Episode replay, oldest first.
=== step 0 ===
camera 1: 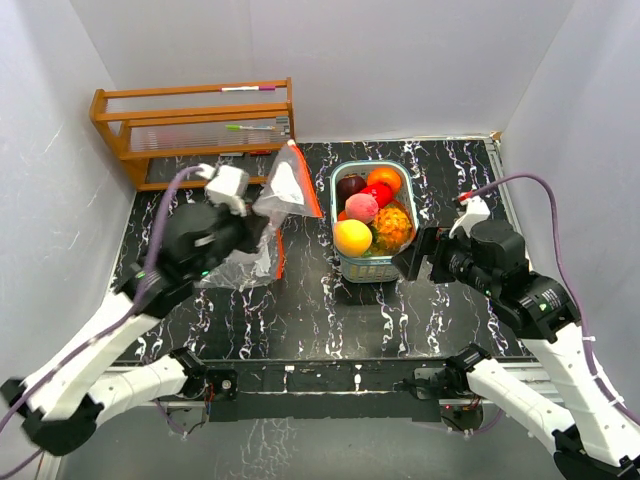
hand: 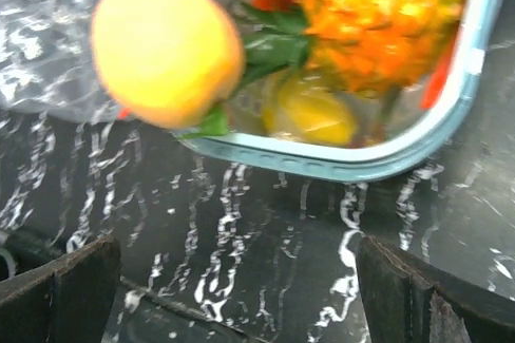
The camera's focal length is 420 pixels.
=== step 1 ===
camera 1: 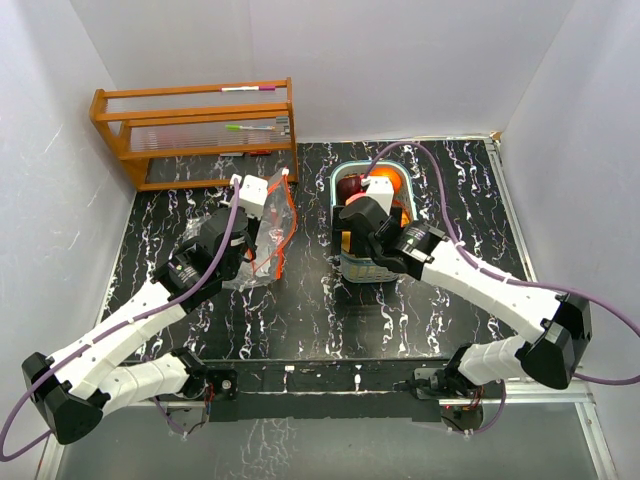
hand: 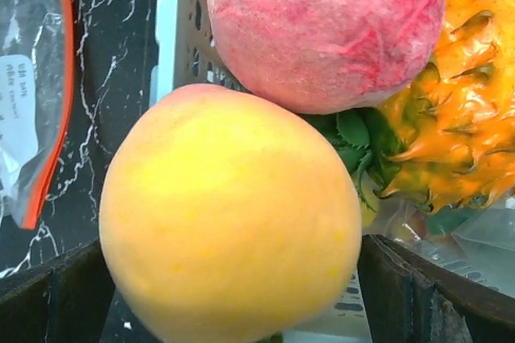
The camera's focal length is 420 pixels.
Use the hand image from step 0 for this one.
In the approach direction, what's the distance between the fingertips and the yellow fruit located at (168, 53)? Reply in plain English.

Moving straight along its axis, the tool tip reaches the level of the yellow fruit located at (168, 53) after 10.5 cm.

